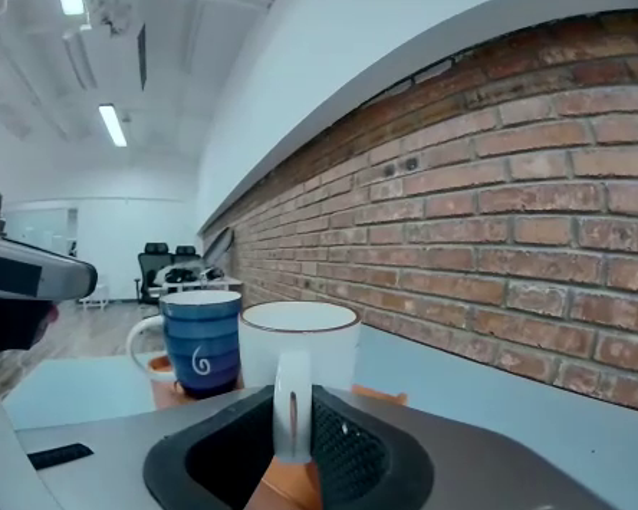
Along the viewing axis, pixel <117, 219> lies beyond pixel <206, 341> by 293 cm.
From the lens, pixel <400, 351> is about 44 cm away.
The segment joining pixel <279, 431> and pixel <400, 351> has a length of 43 cm.
